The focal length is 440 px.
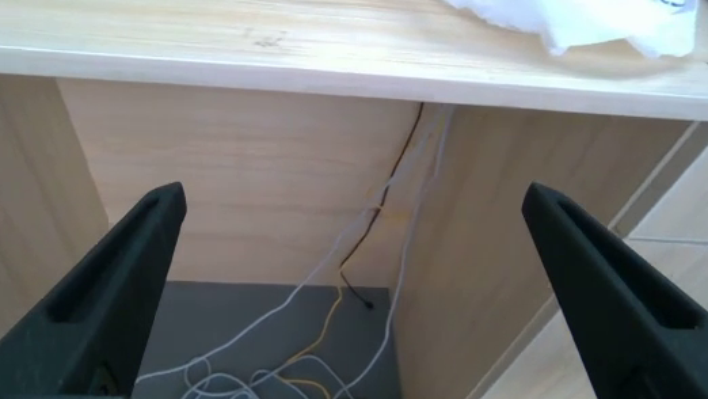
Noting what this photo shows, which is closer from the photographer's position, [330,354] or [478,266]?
[478,266]

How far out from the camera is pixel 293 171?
0.984 metres

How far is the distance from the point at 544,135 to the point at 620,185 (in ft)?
0.504

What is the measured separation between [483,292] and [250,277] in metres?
0.729

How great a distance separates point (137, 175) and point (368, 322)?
0.699 metres

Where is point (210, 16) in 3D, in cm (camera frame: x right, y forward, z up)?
(-10.5, 32.6, 13.3)

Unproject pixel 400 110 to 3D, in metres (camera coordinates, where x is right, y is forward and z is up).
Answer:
(0.090, 0.893, 0.172)

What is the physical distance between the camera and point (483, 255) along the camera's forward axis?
2.385ft

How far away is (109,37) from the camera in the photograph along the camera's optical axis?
0.938 ft

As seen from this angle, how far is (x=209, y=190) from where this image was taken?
1.010 m

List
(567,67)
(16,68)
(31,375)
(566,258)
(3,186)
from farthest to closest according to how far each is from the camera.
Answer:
(3,186), (567,67), (16,68), (566,258), (31,375)

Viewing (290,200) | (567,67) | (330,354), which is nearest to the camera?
(567,67)

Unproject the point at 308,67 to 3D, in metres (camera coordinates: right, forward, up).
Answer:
(-0.028, 0.280, 0.081)

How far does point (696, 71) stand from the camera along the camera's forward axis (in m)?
0.346

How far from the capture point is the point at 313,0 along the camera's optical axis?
373 mm

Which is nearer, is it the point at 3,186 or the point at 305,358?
the point at 3,186

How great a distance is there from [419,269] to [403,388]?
32.2cm

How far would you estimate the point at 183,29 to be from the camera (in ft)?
1.007

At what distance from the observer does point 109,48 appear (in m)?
0.275

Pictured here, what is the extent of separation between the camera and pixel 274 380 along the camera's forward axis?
1.097m

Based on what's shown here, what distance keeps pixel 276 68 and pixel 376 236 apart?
0.892 metres

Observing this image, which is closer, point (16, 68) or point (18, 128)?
point (16, 68)

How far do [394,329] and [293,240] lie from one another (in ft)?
1.217
